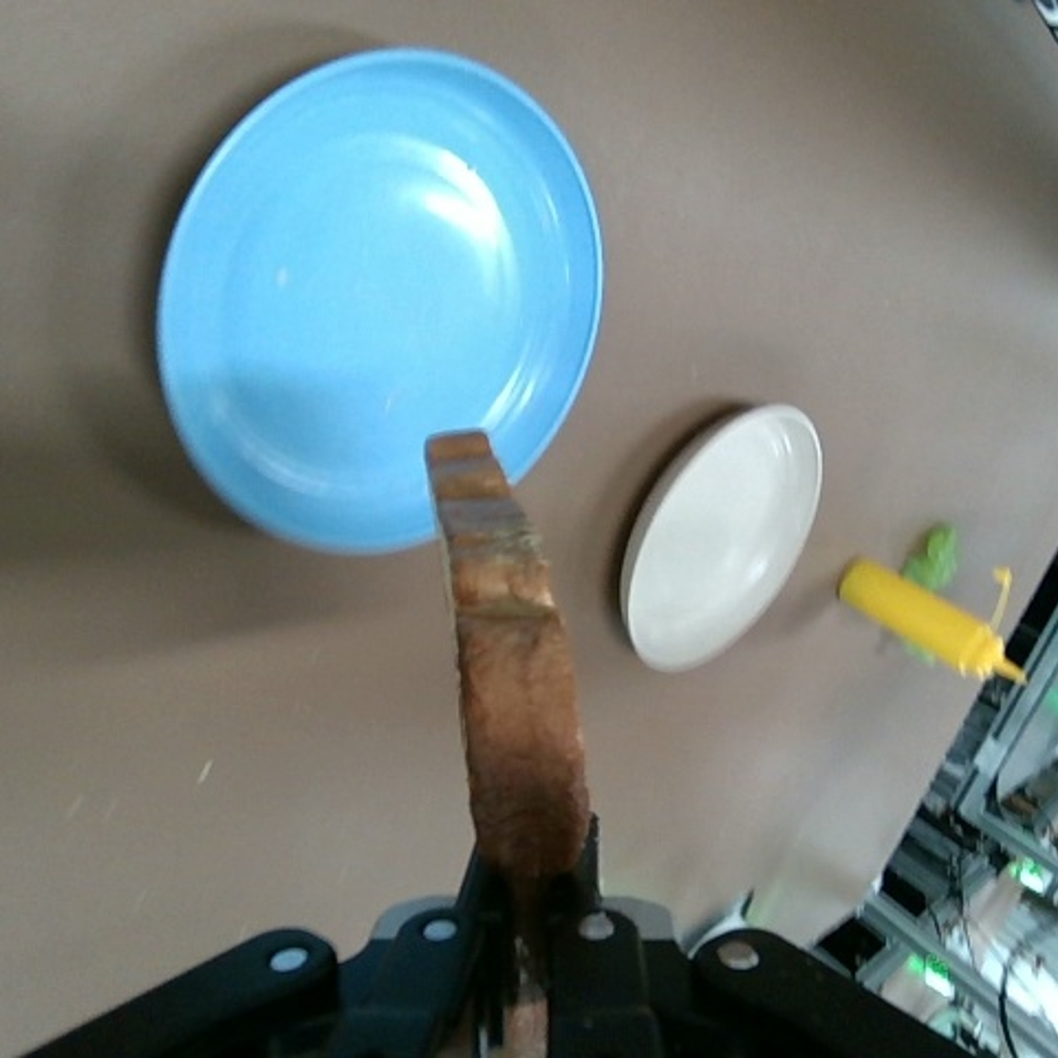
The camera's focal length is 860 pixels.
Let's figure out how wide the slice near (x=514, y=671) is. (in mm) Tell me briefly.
Edge to edge, the slice near (x=514, y=671) spans 17 mm.

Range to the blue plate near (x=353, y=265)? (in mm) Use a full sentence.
By my estimate, the blue plate near (x=353, y=265) is 337 mm from the camera.

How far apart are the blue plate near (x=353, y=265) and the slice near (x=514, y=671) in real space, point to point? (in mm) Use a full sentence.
From the blue plate near (x=353, y=265) to the slice near (x=514, y=671) it is 256 mm.

